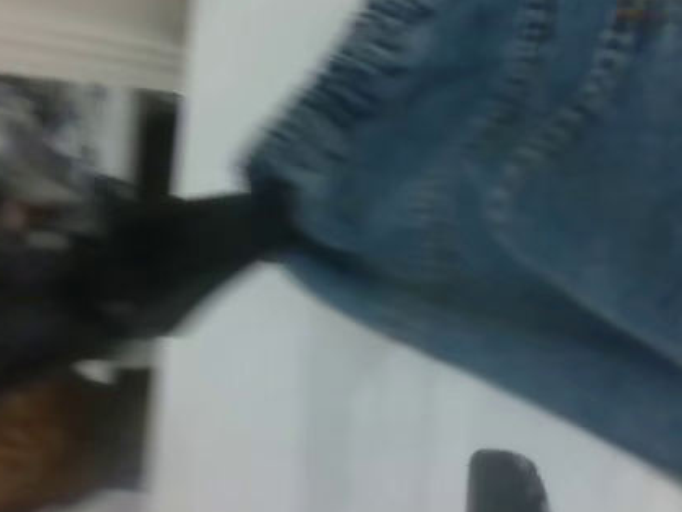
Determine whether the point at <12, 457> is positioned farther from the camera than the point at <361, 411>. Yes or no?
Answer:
Yes.
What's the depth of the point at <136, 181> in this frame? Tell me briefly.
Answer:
It's about 1.62 meters away.
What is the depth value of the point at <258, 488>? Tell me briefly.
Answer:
The depth is 0.66 meters.
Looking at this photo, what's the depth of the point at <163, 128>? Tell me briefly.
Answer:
The camera is 1.59 meters from the point at <163, 128>.
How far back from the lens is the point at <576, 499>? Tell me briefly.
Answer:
Estimated at 0.38 meters.
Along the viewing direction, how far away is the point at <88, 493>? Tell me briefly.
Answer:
Depth: 1.94 meters.
